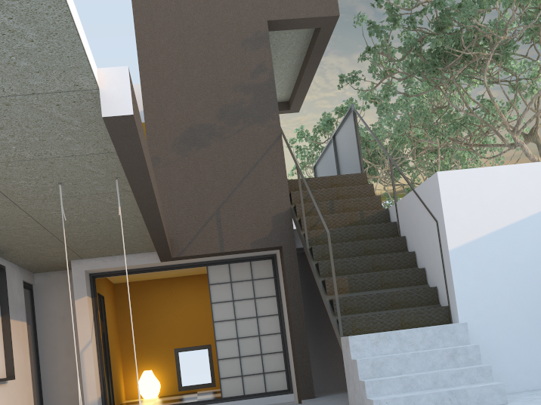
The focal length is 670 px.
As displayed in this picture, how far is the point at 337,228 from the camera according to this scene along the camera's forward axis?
26.1 feet

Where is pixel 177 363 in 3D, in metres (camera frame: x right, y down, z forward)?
(-1.64, 2.82, 11.46)

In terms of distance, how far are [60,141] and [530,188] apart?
473 cm

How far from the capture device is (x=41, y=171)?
4.67 meters

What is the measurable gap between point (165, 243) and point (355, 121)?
3.61 m

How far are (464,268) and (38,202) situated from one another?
158 inches

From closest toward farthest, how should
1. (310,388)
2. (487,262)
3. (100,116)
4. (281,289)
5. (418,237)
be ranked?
(100,116)
(487,262)
(418,237)
(310,388)
(281,289)

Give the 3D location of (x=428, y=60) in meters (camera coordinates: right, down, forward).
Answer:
(2.05, -1.82, 9.01)

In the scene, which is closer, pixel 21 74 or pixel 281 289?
pixel 21 74

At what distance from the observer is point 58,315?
9162mm

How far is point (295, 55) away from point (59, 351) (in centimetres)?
576

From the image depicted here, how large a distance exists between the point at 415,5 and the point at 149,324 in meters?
6.64

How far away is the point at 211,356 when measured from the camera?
11.5 m

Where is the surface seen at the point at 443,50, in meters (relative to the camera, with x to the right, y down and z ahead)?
(2.24, -1.95, 9.01)

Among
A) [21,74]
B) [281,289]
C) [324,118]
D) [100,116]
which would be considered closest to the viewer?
[21,74]

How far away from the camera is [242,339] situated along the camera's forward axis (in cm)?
903

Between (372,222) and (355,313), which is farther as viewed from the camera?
(372,222)

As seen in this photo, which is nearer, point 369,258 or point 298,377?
point 369,258

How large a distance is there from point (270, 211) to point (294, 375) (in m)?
2.17

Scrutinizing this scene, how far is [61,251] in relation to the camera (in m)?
7.82

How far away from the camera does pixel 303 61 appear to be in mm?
11076

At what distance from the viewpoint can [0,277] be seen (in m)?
7.40

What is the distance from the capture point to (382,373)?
5.87m
